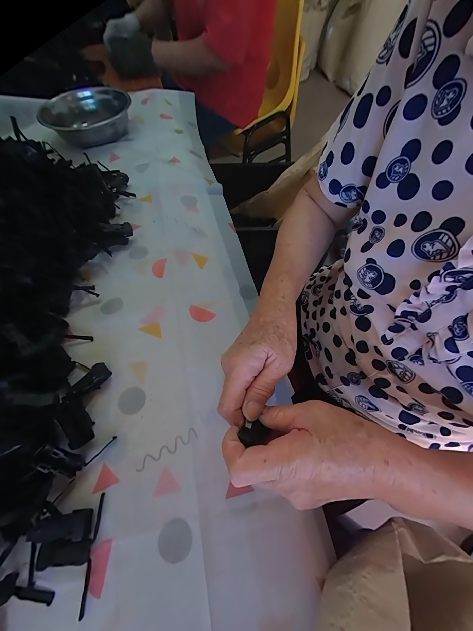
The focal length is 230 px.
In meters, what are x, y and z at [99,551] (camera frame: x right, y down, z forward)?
(-0.129, 0.222, 0.214)

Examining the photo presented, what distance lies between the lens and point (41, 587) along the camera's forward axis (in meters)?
0.20

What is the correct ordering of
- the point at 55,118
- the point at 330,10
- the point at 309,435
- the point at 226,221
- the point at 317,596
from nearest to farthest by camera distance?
the point at 309,435
the point at 317,596
the point at 226,221
the point at 55,118
the point at 330,10

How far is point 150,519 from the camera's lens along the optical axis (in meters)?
0.23

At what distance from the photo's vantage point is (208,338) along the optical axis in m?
0.31

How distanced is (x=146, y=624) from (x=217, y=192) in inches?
22.92

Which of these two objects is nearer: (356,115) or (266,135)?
(356,115)

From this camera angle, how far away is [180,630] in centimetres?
18.9

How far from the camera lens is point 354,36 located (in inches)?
54.95

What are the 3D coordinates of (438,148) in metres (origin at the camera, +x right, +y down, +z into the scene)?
(0.151, -0.125, 0.171)

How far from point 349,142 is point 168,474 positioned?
0.40m

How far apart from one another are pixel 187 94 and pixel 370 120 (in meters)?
0.71

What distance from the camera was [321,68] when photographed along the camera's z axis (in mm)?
1785

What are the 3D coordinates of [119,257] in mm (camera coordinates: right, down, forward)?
(-198, -98, 385)

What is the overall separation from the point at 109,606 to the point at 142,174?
0.62 m

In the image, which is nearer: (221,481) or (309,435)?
(309,435)

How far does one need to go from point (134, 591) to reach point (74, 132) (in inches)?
29.90

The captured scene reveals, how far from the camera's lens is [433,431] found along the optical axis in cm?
29.3

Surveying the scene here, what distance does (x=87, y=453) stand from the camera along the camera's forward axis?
0.825 feet

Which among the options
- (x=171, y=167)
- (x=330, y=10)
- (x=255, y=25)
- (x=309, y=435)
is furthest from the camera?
(x=330, y=10)

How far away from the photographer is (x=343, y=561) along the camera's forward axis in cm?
20.4

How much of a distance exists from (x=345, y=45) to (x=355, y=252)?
7.142 ft
